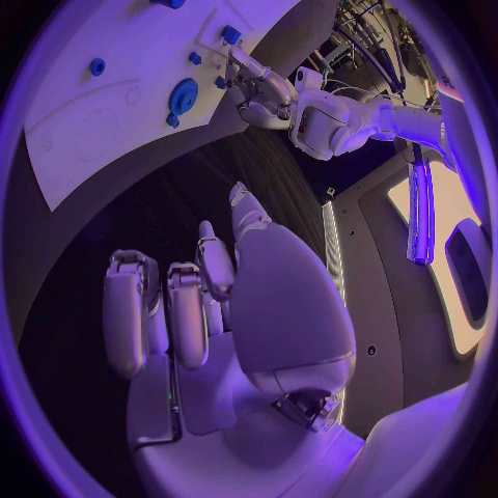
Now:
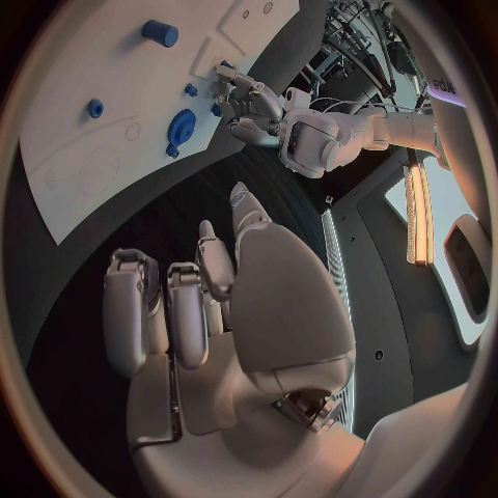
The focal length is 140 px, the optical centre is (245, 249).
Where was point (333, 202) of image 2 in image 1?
[335, 194]
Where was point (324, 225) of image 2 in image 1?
[324, 216]
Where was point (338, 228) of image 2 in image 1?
[338, 221]
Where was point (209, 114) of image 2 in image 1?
[212, 86]
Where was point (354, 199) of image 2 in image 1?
[356, 194]
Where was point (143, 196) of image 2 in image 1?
[141, 166]
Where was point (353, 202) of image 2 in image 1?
[355, 197]
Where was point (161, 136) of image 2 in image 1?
[161, 103]
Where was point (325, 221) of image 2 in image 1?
[325, 212]
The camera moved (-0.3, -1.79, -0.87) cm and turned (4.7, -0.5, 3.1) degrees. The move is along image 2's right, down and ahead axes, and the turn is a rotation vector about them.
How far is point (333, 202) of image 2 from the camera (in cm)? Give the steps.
Match in image 1: (335, 194)
Lens distortion: too large to triangulate
Depth by eye ≈ 263.6 cm
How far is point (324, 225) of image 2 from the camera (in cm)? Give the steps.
Match in image 1: (324, 216)
Lens distortion: too large to triangulate
Depth by eye ≈ 256.6 cm
